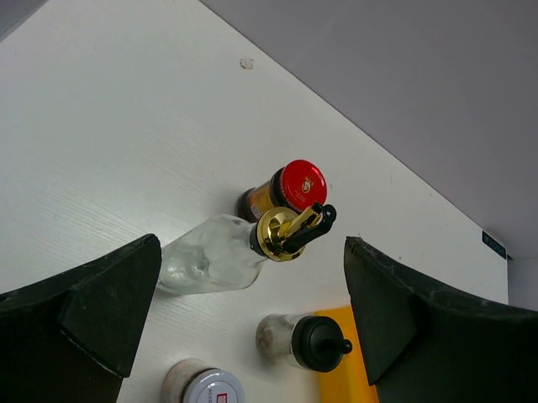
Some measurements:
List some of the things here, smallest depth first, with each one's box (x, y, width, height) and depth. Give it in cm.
clear glass oil bottle: [157, 203, 179, 92]; 25.0 cm
jar with white lid: [162, 359, 83, 44]; 32.6 cm
jar with red lid: [236, 160, 92, 62]; 38.8 cm
yellow box: [315, 306, 64, 97]; 42.1 cm

